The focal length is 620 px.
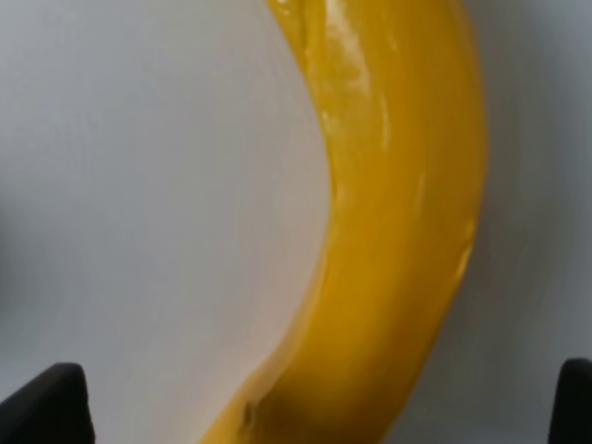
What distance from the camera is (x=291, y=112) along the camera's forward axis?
162 millimetres

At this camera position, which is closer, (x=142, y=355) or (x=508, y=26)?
(x=508, y=26)

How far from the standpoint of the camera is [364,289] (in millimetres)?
135

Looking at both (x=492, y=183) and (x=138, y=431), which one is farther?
(x=138, y=431)

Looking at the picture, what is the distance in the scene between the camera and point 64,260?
17.7 cm

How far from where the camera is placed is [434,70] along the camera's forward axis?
12.6 cm

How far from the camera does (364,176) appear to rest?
0.13 meters

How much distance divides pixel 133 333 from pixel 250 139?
6.7 cm

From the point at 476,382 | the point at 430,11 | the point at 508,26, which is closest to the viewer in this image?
the point at 430,11

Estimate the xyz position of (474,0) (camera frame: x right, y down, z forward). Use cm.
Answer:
(4.3, -5.4, 15.1)

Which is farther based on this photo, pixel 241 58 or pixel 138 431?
pixel 138 431

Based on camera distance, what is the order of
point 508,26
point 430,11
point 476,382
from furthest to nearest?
point 476,382 → point 508,26 → point 430,11

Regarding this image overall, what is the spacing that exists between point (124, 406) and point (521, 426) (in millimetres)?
118

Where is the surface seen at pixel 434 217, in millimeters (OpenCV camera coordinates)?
(29, -1, 131)

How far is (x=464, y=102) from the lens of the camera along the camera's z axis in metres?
0.13

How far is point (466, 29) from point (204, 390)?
0.12 metres

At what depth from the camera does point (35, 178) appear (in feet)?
0.56

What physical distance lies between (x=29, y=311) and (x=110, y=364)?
2.8cm

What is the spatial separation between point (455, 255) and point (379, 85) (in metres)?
0.04

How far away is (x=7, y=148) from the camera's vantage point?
16.9cm

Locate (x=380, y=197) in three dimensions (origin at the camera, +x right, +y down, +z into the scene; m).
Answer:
(0.018, -0.005, 0.129)

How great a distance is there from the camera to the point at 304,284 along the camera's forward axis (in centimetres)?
17.4

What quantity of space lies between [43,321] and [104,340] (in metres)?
0.02
